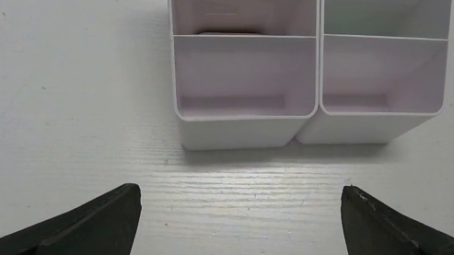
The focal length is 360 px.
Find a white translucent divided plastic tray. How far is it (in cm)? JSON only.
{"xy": [292, 48], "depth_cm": 24.1}
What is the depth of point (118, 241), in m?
0.127
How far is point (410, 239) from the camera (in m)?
0.087
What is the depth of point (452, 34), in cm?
36.9
